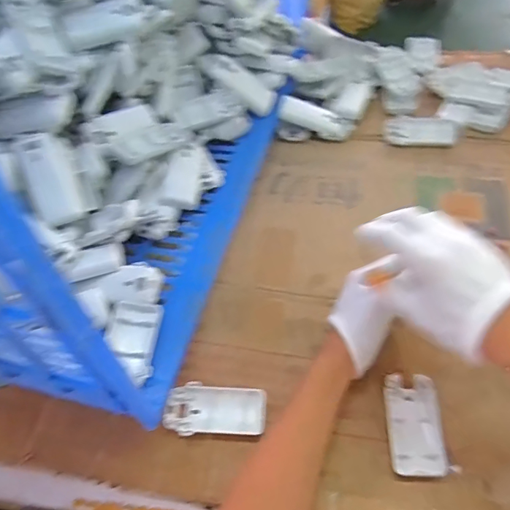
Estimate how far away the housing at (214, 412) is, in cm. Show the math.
Edges: (163, 410), (266, 410)
True size ≈ 10.3 cm
Apparent size = 266 - 163 = 103 px
Focal length ≈ 450 px
Depth = focal length * true size / apparent size = 450 * 10.3 / 103 = 45.0 cm
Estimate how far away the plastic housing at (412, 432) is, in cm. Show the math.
Edges: (414, 374), (427, 478)
True size ≈ 10.1 cm
Apparent size = sqrt((427 - 414)^2 + (478 - 374)^2) = 105 px
Depth = focal length * true size / apparent size = 450 * 10.1 / 105 = 43.3 cm
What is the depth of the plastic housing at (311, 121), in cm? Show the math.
Edges: (278, 104), (350, 135)
True size ≈ 11.3 cm
Apparent size = sqrt((350 - 278)^2 + (135 - 104)^2) = 78 px
Depth = focal length * true size / apparent size = 450 * 11.3 / 78 = 65.2 cm
